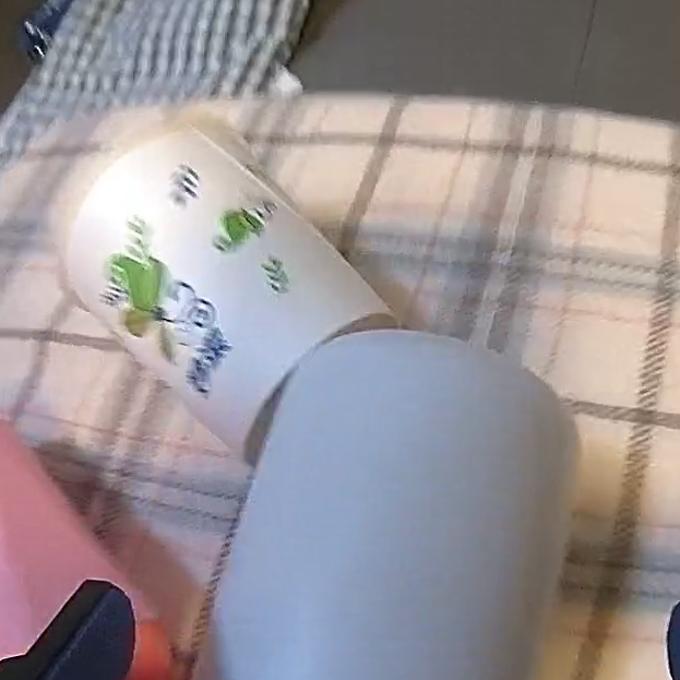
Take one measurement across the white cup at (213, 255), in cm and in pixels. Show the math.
Physical size ~ 5.5 cm
Edge pixels: (124, 342), (279, 193)
Apparent size = sqrt((279 - 124)**2 + (342 - 193)**2) = 215 px
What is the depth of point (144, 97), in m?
0.540
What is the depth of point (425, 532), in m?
0.114
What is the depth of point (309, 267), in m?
0.155
